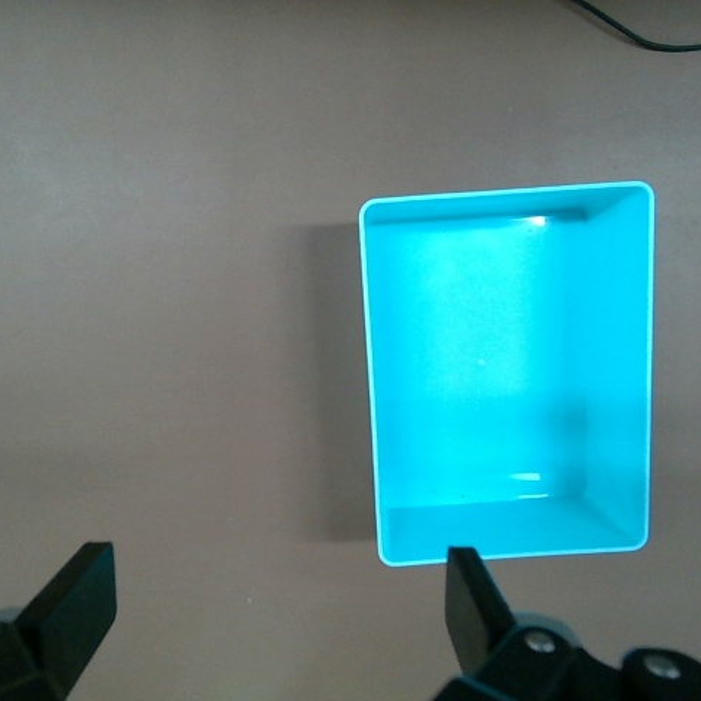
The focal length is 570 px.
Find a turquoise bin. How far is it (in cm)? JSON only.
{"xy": [510, 298], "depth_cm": 56.9}
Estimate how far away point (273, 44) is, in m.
0.54
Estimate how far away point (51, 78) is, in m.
0.54
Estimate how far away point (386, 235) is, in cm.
56.2
